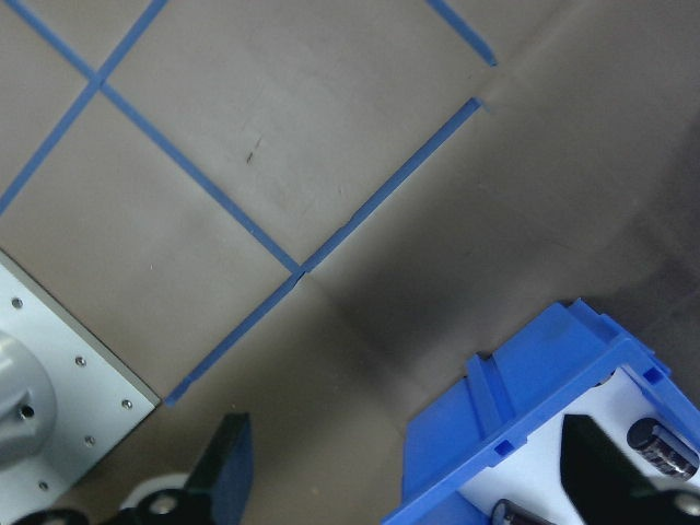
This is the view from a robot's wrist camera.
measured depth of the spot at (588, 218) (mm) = 411
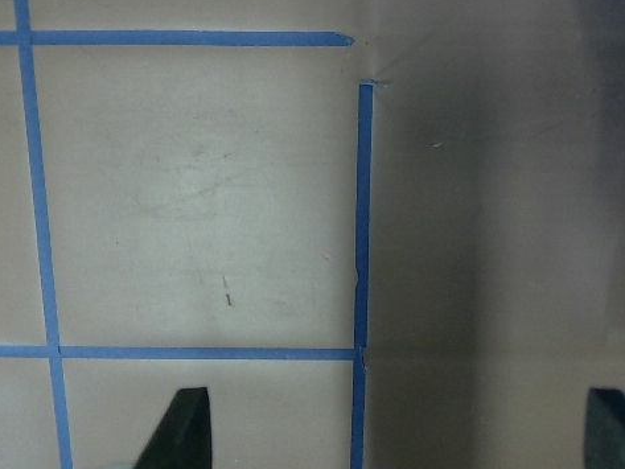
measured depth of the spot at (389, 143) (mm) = 438
